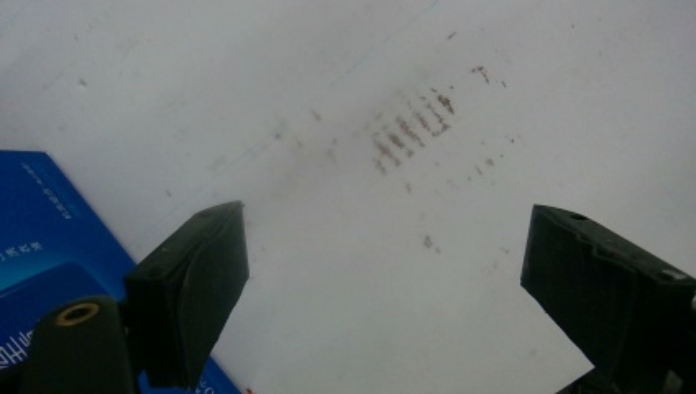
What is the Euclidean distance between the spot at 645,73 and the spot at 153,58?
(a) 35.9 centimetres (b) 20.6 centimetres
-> (a) 35.9 centimetres
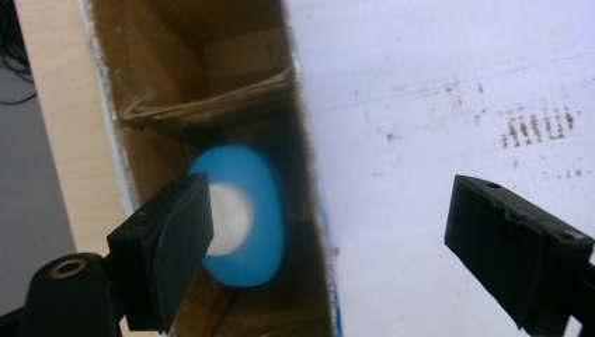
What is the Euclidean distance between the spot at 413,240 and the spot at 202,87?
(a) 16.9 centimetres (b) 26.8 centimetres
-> (b) 26.8 centimetres
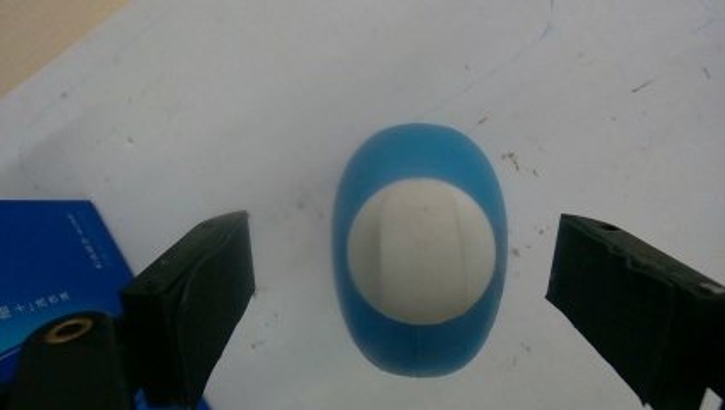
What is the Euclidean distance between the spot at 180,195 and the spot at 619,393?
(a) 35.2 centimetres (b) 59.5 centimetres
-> (a) 35.2 centimetres
